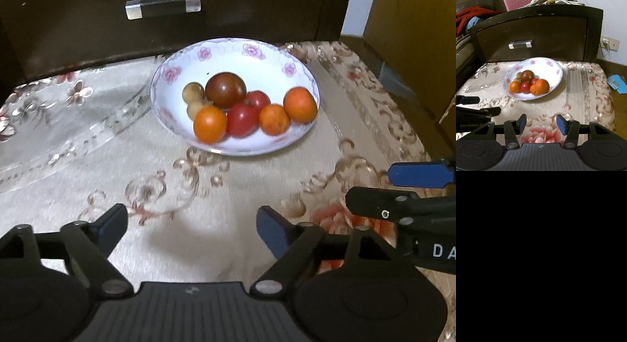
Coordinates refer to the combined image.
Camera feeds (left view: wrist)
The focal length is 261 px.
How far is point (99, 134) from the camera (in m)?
0.28
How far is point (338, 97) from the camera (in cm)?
29.0
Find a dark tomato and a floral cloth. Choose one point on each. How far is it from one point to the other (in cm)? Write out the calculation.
Dark tomato: at (226, 85), depth ≈ 25.3 cm
Floral cloth: at (66, 150), depth ≈ 26.7 cm
Offset across the image ≈ 18.5 cm
Depth offset = 26.7 − 25.3 = 1.4 cm
Distance = √(offset across the image² + depth offset²) = √(18.5² + 1.4²) = 18.6 cm
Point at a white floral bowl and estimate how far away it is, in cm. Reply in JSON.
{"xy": [259, 56], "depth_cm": 31.2}
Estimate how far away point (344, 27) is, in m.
0.74
